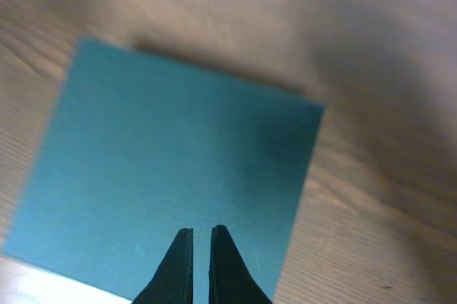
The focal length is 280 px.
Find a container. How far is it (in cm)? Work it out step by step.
Position in the image: (176, 152)
Endpoints: (43, 148), (294, 221)
Span in pixels = sqrt((294 - 43)**2 + (221 - 148)**2) = 261 px
Physical span ~ 19.8 cm
Depth = focal length * physical span / span in pixels = 280 * 19.8 / 261 = 21.2 cm
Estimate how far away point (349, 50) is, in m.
0.296
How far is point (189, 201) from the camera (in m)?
0.203
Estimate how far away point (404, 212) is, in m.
0.274
